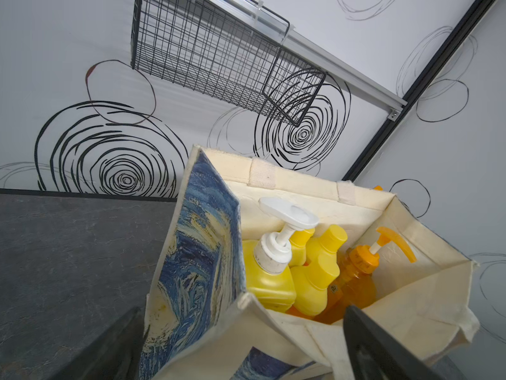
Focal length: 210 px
- Sideways move to line up with the yellow white-pump bottle at pixel (266,252), please. Answer in a sentence.
- The horizontal offset in the image from the tool tip to the yellow white-pump bottle at pixel (266,252) is 2.3 cm right.
- how far is the hand from the orange pump bottle at pixel (353,287) at the finger tips
Answer in a sentence.
- The orange pump bottle at pixel (353,287) sits 28.5 cm from the gripper's fingertips.
- Give me the fingertip distance to the small yellow bottle at pixel (312,277). Answer in a sentence.
- The gap between the jaw tips and the small yellow bottle at pixel (312,277) is about 16.1 cm.
- Would the gripper still be short of the yellow white-pump bottle at pixel (266,252) after advancing 6 cm in the direction it points? Return a boolean.
- True
